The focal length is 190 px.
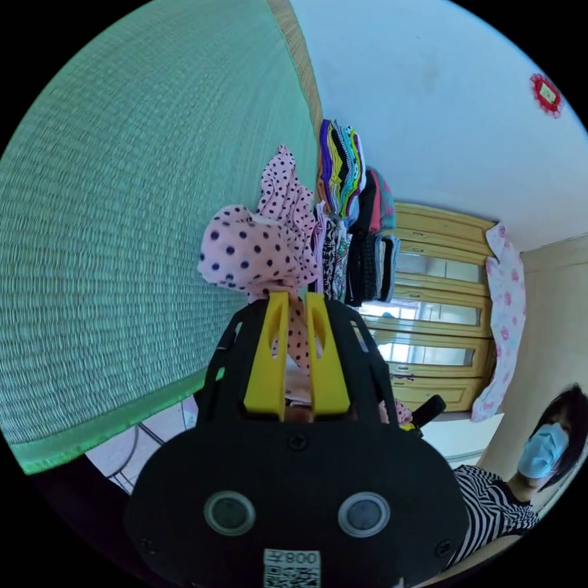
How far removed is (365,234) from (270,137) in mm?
1004

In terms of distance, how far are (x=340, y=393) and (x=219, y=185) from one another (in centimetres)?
25.5

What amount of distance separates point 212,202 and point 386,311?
1.66 m

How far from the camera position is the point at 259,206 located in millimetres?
293

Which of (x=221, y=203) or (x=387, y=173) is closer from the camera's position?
(x=221, y=203)

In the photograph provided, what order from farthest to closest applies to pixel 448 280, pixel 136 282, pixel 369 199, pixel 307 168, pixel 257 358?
1. pixel 448 280
2. pixel 369 199
3. pixel 307 168
4. pixel 136 282
5. pixel 257 358

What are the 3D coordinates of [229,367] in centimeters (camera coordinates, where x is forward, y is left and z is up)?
(7.3, 2.8, -3.1)

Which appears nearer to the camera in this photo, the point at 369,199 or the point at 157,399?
the point at 157,399

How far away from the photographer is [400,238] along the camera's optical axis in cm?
147.3

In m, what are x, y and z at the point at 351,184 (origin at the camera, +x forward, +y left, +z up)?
(0.713, -0.246, 0.479)

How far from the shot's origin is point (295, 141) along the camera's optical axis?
430mm

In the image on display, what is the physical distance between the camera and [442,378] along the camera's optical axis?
1351mm

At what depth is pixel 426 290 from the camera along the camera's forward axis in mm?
1446

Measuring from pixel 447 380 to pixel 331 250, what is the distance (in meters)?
1.79

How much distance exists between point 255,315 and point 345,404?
0.06m

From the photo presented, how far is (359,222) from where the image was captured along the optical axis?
1171 millimetres

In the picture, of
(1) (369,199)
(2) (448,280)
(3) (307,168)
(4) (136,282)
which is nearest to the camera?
(4) (136,282)

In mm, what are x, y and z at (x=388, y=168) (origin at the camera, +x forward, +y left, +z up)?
(1088, -685, 928)

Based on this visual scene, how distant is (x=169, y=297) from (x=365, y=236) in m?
1.21

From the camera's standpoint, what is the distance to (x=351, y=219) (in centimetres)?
111.2

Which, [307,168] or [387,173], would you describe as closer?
[307,168]

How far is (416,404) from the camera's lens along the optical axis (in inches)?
55.64

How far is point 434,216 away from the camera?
4.480 feet
